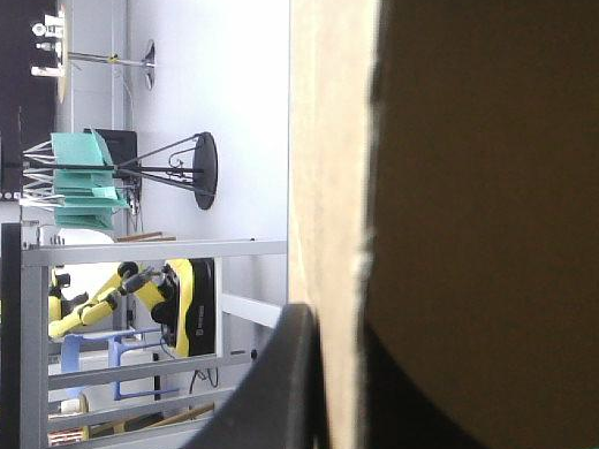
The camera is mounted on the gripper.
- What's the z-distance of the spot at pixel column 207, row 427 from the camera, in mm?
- 76 millimetres
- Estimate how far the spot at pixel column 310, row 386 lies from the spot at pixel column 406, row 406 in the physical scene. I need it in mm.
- 17 millimetres
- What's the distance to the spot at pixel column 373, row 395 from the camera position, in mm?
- 82 millimetres
